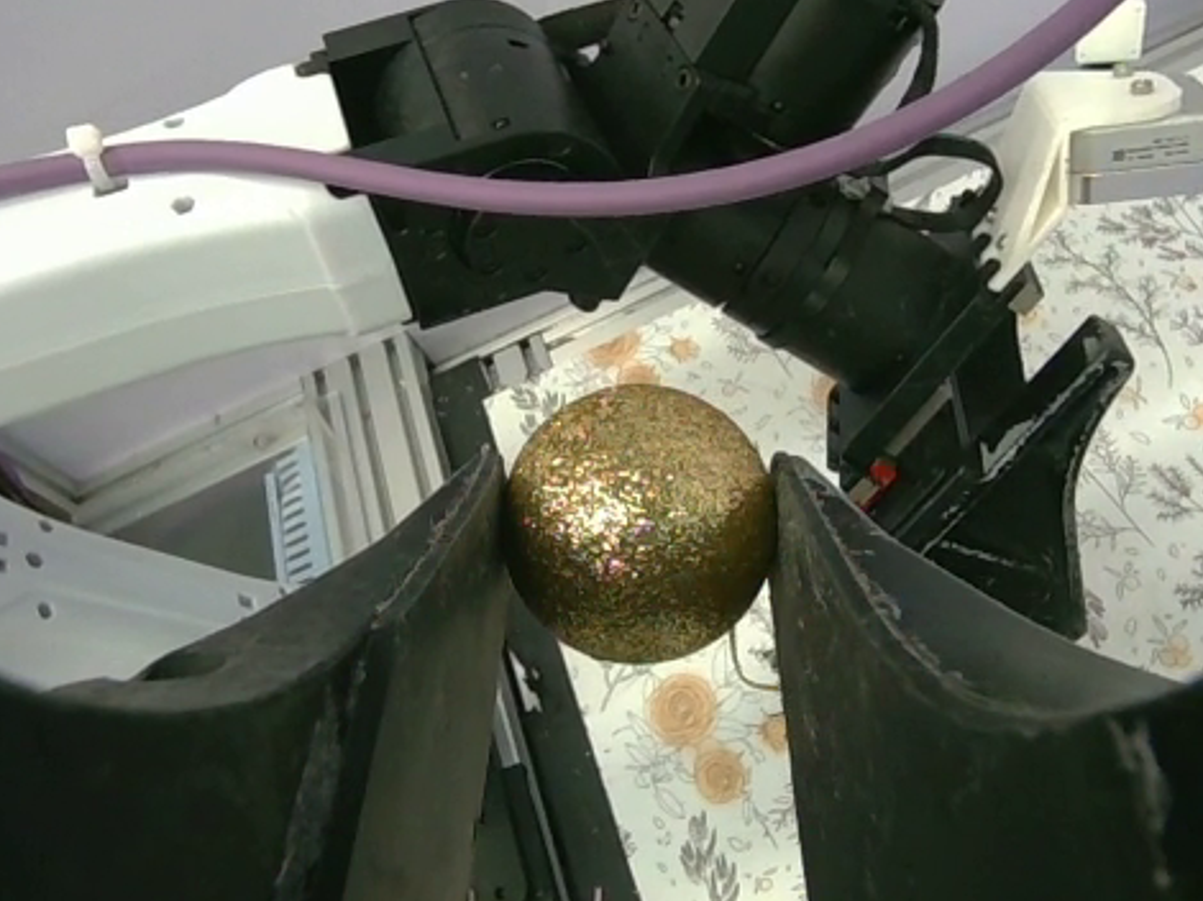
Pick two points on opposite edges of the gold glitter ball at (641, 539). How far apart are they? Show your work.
Actual span ≈ 3.7 cm
Edges: (641, 382), (641, 664)
Apparent span = 664 - 382 = 282 px
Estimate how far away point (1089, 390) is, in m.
0.266
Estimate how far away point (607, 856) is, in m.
0.527
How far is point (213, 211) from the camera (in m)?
0.238
